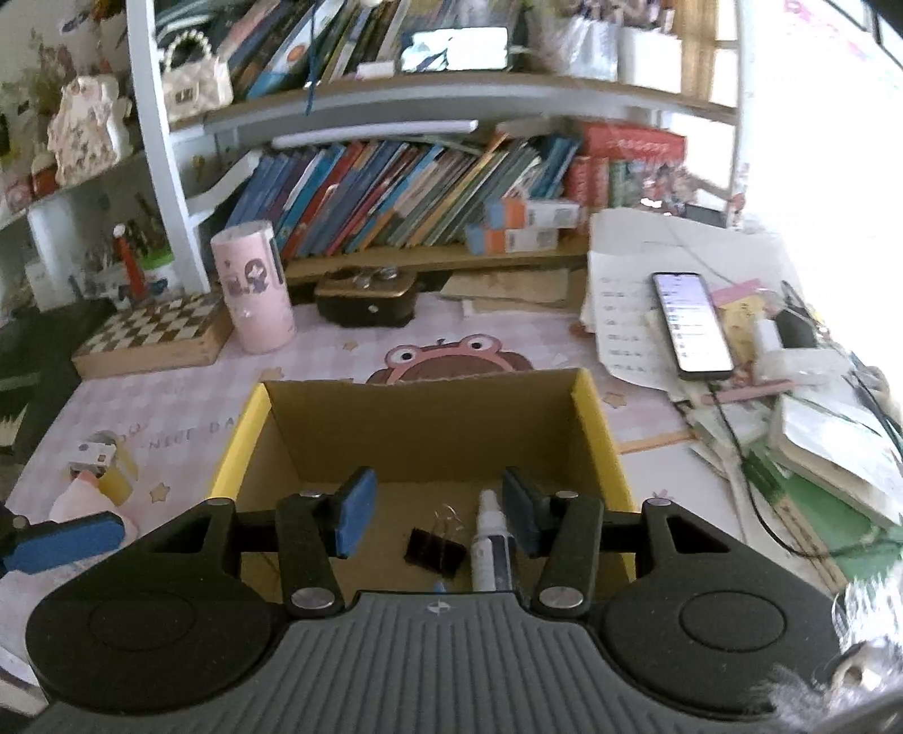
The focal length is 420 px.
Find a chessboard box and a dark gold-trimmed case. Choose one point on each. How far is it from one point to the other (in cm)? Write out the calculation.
Chessboard box: pixel (153, 336), depth ≈ 52.6 cm
Dark gold-trimmed case: pixel (367, 297), depth ≈ 55.2 cm
Offset across the image ≈ 33.4 cm
Depth offset = 55.2 − 52.6 = 2.6 cm
Total distance = √(offset across the image² + depth offset²) = √(33.4² + 2.6²) = 33.5 cm
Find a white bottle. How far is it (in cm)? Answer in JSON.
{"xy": [489, 542], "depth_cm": 28.2}
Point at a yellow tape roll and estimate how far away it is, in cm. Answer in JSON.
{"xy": [108, 463], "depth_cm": 33.0}
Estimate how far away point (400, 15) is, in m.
0.466
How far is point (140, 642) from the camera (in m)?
0.039
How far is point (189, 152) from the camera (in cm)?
58.4
